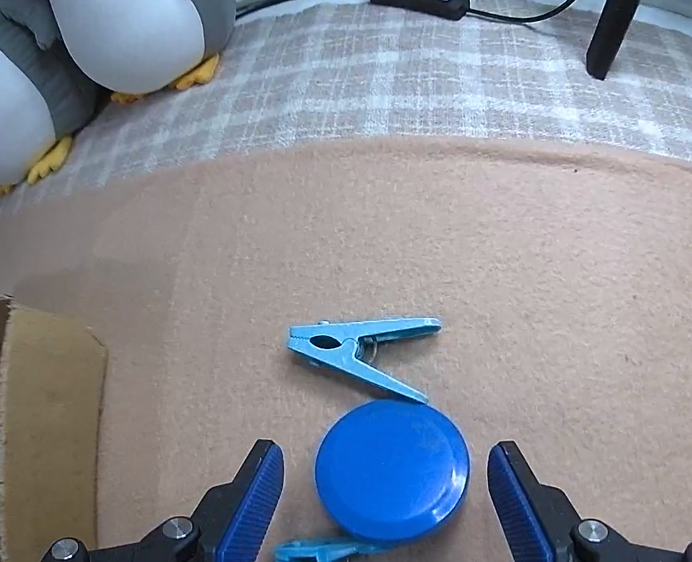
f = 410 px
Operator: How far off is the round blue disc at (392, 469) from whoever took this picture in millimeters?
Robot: Looks like 115 mm.
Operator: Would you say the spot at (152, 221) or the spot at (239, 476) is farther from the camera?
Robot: The spot at (152, 221), it's more distant.
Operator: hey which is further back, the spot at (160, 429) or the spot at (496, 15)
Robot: The spot at (496, 15), by depth.
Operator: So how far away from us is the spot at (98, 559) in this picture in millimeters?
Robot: Depth: 61 mm.
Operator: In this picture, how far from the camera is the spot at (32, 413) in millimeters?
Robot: It's 129 mm away.
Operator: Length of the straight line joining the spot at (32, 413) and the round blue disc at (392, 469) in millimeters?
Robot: Roughly 148 mm.
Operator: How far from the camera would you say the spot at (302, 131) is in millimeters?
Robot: It's roughly 206 mm from the lens.
